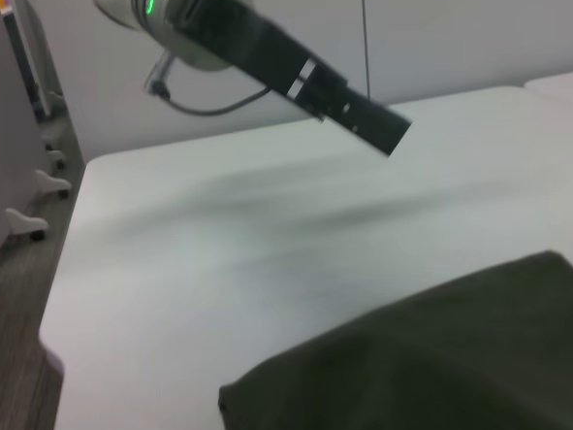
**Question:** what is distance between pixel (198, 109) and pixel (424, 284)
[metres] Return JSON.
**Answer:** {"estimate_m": 0.469}

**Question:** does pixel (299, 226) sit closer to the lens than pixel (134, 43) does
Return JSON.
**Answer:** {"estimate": true}

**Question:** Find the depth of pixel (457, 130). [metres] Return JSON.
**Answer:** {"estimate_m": 0.690}

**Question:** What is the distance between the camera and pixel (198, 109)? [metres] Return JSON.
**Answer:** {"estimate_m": 0.785}

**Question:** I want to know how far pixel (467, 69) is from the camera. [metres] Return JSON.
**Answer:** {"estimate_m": 0.834}

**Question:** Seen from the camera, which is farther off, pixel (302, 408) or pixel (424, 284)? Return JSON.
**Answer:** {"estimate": "pixel (424, 284)"}

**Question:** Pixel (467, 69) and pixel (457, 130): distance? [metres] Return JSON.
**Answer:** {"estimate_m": 0.188}

